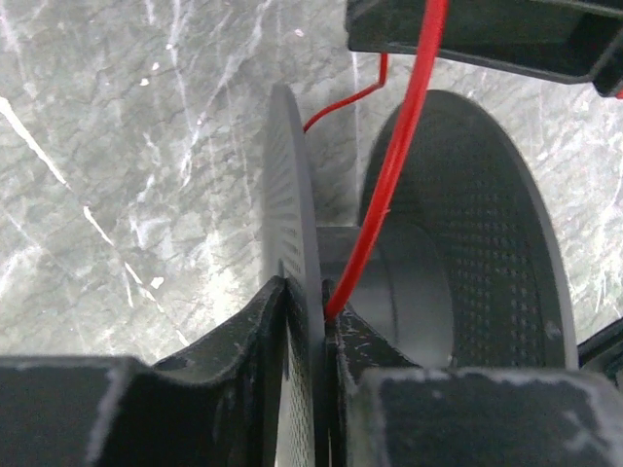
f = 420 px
[request] Give the depth of the spot at pixel <216, 150> relative to the camera. Use a full sentence.
[reply] The camera is separated from the spot at pixel <216, 150> by 25.8 cm.
[request] the depth at the spot at pixel <225, 163>? Use a full sentence.
[reply] From the viewpoint of this photo, the spot at pixel <225, 163> is 26.2 cm away.
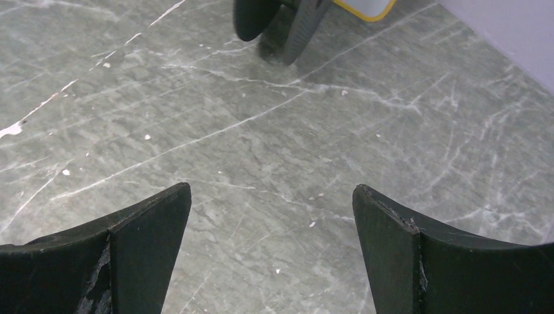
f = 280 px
[request] Give the depth of the spot at pixel <245, 199> relative to the camera. Use a full sentence.
[reply] The camera is separated from the spot at pixel <245, 199> by 34.3 cm.
[request] the depth at the spot at pixel <66, 243>? Use a full sentence.
[reply] From the viewpoint of this photo, the spot at pixel <66, 243> is 7.1 cm away.
